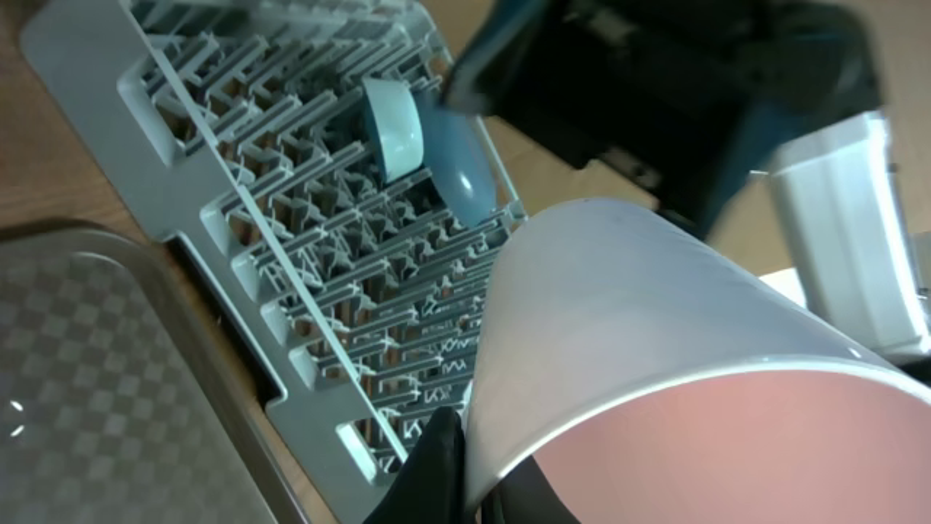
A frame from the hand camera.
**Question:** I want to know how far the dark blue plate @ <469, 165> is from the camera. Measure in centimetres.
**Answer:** 59.9 cm

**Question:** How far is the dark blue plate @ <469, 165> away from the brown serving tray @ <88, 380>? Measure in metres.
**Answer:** 0.436 m

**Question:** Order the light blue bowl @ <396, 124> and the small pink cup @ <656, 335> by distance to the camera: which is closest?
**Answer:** the small pink cup

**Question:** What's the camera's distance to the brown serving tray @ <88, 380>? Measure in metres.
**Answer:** 0.290 m

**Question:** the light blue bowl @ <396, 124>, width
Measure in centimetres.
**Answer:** 5.8 cm

